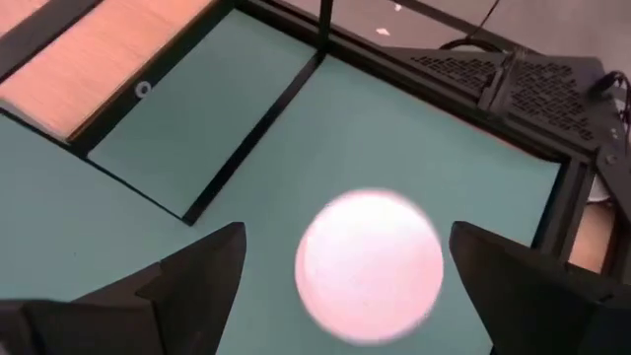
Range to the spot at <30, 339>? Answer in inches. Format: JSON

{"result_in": 1.4}

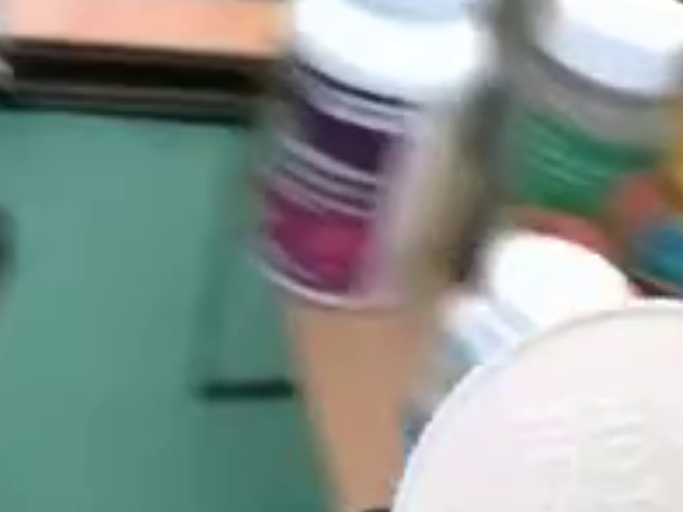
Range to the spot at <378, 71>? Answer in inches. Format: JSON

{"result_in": 13.1}

